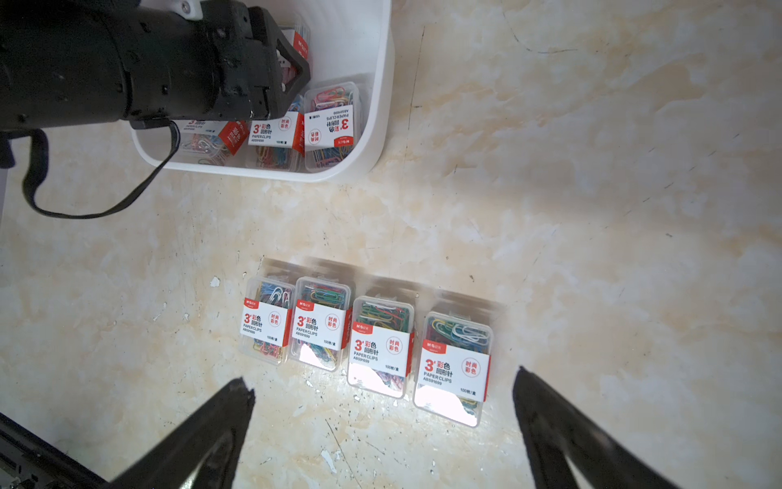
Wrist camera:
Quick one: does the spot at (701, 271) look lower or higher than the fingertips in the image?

In the image, the spot at (701, 271) appears higher than the fingertips.

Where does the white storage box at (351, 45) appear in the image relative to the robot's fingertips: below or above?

The white storage box at (351, 45) appears above the robot's fingertips in the image.

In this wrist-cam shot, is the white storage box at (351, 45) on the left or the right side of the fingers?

The answer is left.

